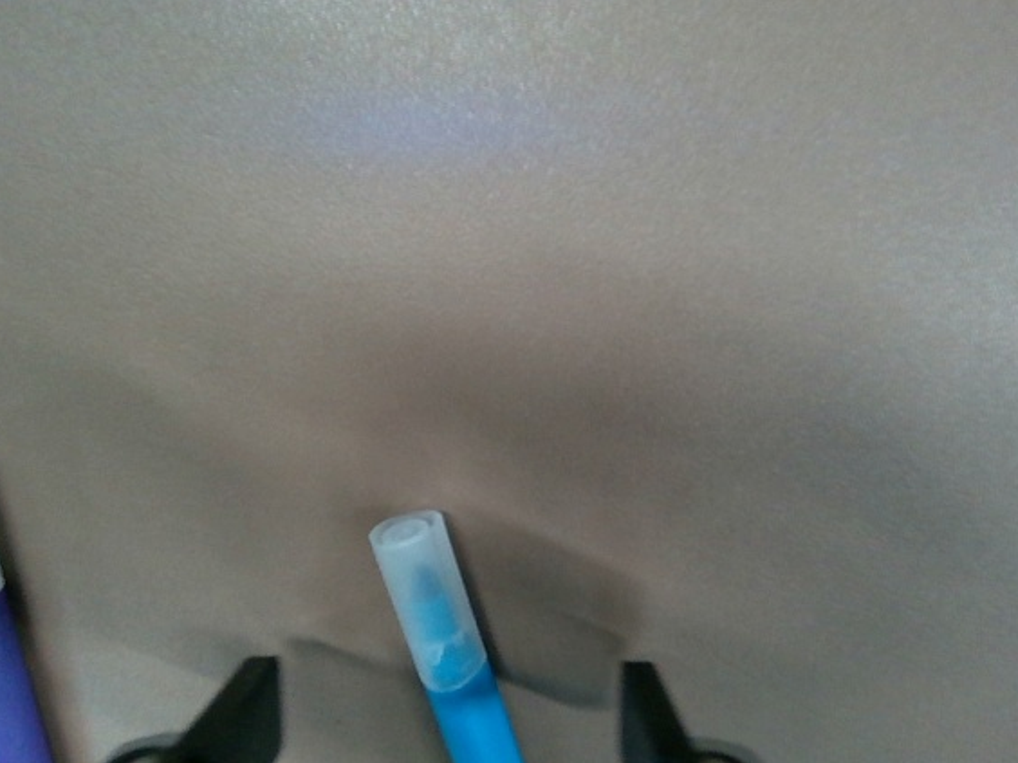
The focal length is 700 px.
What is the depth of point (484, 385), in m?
0.14
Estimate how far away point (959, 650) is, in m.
0.15
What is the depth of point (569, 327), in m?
0.13
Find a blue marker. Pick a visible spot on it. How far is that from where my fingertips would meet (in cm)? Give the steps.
Where the fingertips would meet: pixel (456, 688), depth ≈ 16.4 cm
Blue marker: pixel (481, 747), depth ≈ 15.1 cm
Ahead = object depth - fingertip depth = 15.1 - 16.4 = -1.3 cm
Right of the fingertips ≈ 0.6 cm
Down from the fingertips ≈ 0.8 cm
Straight-line distance = √(ahead² + right² + down²) = √((-1.3)² + 0.6² + 0.8²) = 1.6 cm
